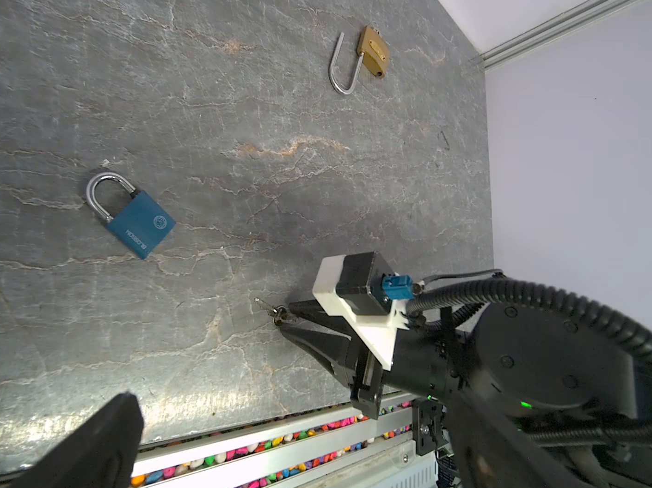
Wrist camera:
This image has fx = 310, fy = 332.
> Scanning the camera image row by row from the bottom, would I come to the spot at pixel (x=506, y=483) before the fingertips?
yes
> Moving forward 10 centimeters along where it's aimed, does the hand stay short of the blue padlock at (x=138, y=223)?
yes
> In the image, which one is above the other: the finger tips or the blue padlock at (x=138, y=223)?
the blue padlock at (x=138, y=223)
